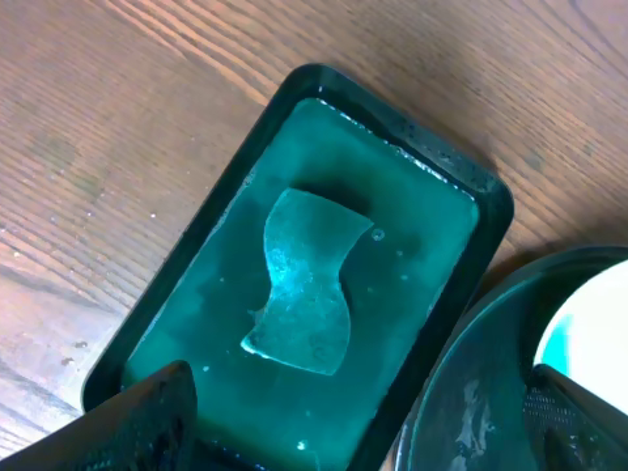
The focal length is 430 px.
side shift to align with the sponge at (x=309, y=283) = Left 3.4 centimetres.
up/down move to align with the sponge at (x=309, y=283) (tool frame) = Down 8.4 centimetres.
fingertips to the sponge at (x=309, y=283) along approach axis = 17.6 centimetres.
